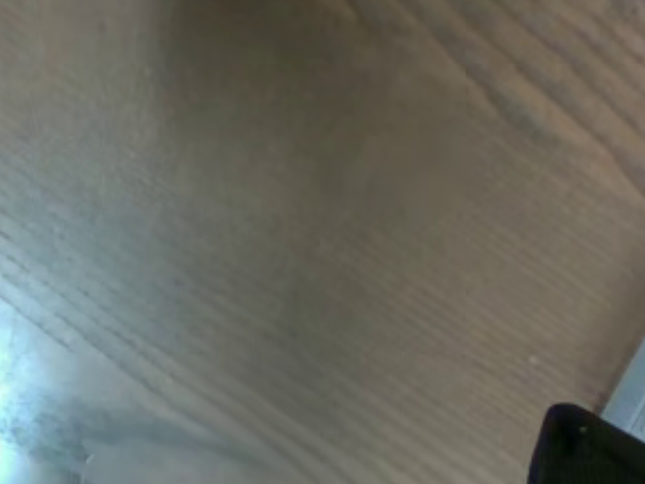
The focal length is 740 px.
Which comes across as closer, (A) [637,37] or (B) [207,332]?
(B) [207,332]

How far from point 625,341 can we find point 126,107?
0.247 meters

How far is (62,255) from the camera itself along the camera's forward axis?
29.3 cm

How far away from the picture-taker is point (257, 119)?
1.013 feet

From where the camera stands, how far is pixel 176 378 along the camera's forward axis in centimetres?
31.3

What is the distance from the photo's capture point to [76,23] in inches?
11.14

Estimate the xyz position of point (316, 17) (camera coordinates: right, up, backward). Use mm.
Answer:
(-3, 95, -310)

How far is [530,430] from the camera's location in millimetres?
360

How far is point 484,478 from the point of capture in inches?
14.07

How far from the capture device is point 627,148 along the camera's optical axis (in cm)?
35.6

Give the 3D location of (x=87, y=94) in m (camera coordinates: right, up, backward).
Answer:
(-0.096, 0.060, -0.288)

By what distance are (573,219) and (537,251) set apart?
22 millimetres

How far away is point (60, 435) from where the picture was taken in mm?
303

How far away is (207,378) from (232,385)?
0.011 m

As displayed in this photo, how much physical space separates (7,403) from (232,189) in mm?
130

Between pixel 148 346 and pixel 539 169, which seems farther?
pixel 539 169

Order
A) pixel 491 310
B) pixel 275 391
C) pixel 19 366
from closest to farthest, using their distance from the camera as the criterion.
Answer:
pixel 19 366 → pixel 275 391 → pixel 491 310

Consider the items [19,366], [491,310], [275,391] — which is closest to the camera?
[19,366]

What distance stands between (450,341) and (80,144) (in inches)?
7.18

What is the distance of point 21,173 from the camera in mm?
285

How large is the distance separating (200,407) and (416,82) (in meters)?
0.167

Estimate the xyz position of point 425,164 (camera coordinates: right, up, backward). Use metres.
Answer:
(0.043, 0.034, -0.331)

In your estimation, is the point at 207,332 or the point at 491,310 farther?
the point at 491,310
